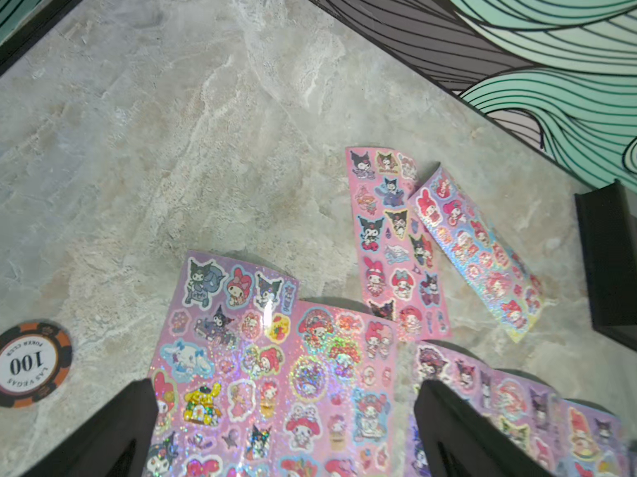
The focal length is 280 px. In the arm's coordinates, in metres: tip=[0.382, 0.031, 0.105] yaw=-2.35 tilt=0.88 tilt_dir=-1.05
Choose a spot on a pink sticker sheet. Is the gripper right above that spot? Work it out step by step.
Pink sticker sheet: pixel (273, 374)
Going straight down, the gripper lands at: (239, 370)
Gap right in the picture ≈ 0.024 m
Gap up in the picture ≈ -0.003 m
Picture right, in the arm's axes = (cos(yaw), sin(yaw)) = (cos(-2.35), sin(-2.35)) = (-0.703, -0.711)
Picture up, in the arm's axes = (-sin(yaw), cos(yaw)) = (0.711, -0.703)
Move = gap right * picture right + gap up * picture up = 0.024 * (-0.703, -0.711) + (-0.003) * (0.711, -0.703) = (-0.019, -0.015) m
Goal = tip + move = (0.382, 0.031) + (-0.019, -0.015) = (0.363, 0.016) m
Distance to move = sqrt((-0.019)^2 + (-0.015)^2) = 0.024 m
Lined up (within 0.02 m)? 0.024 >= 0.02, so no
